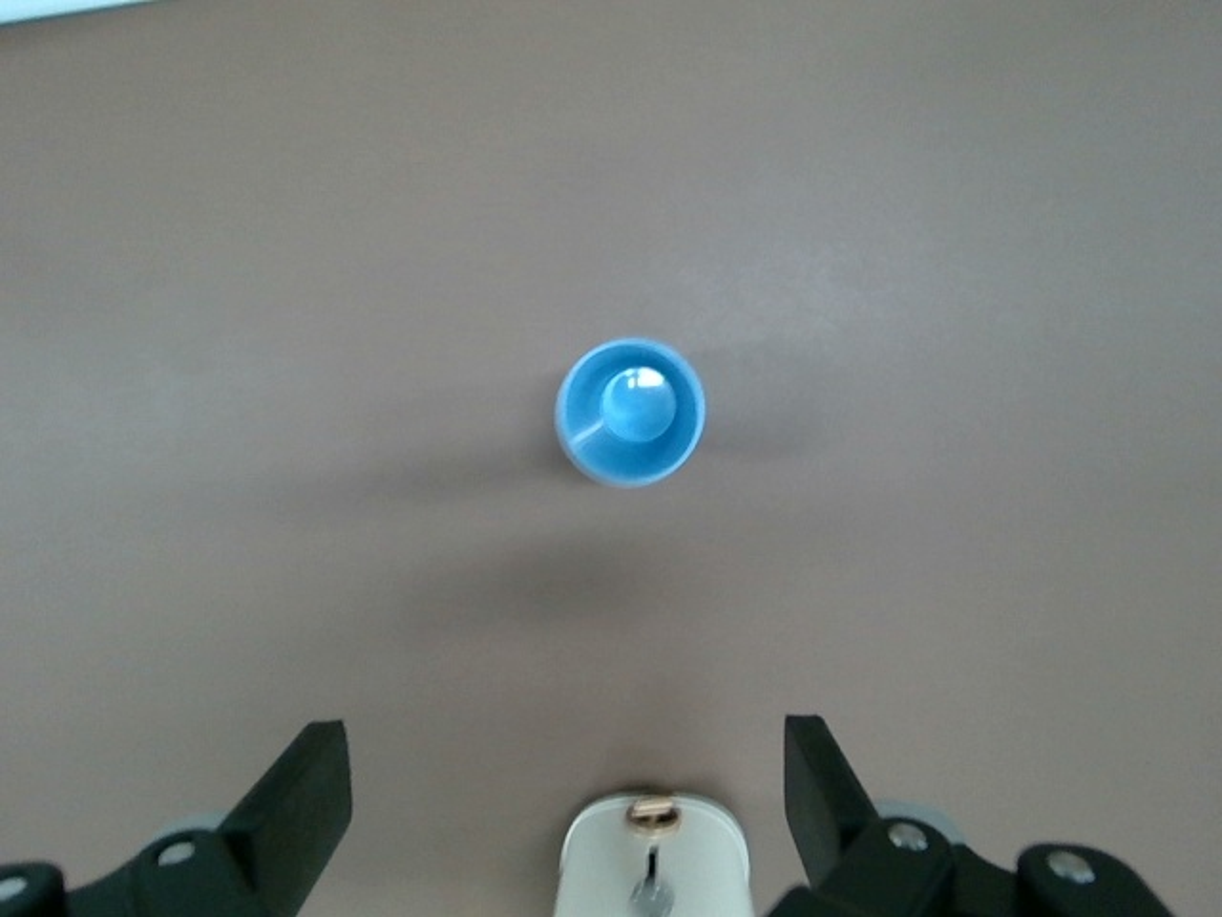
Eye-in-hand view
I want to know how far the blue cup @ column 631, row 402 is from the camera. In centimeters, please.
About 50 cm.
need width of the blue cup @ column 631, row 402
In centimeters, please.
About 9 cm.
